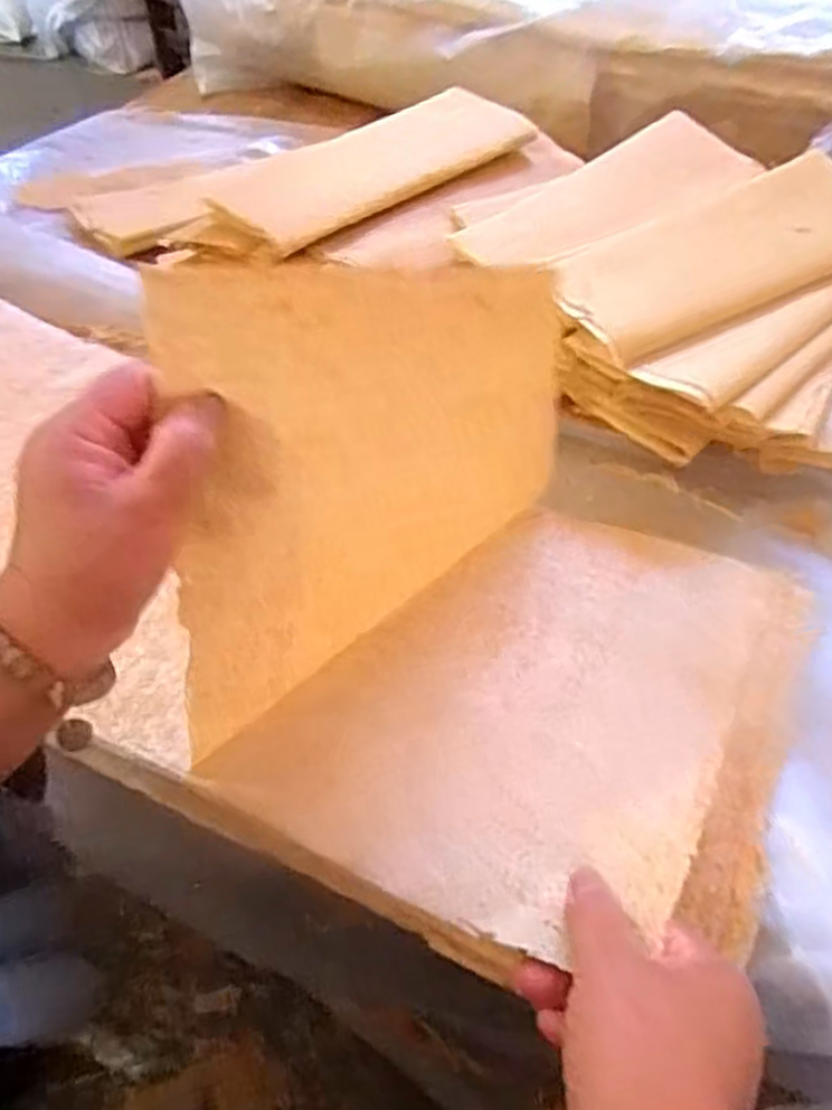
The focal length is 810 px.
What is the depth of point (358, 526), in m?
0.43
